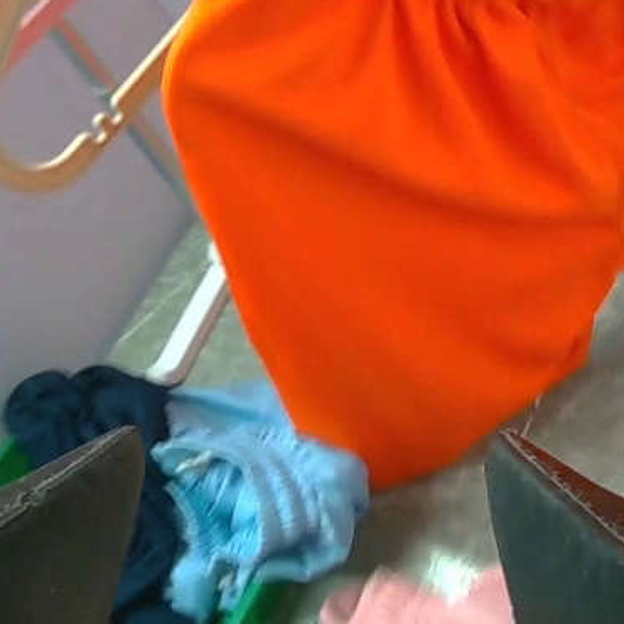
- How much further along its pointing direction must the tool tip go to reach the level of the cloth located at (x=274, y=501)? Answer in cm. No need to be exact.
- Approximately 14cm.
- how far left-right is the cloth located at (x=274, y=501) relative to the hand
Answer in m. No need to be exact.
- Close to 0.04m left.
